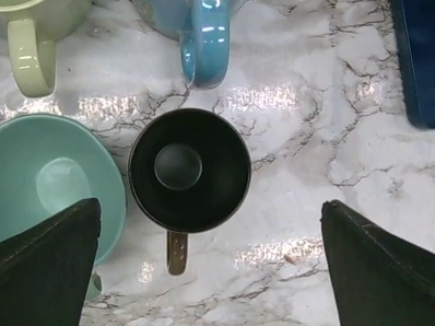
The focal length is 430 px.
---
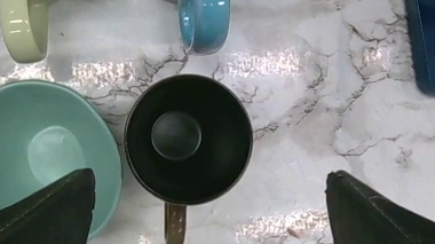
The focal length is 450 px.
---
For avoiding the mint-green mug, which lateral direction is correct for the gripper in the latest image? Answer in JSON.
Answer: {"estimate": "right"}
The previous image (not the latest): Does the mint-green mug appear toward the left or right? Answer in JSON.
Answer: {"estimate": "left"}
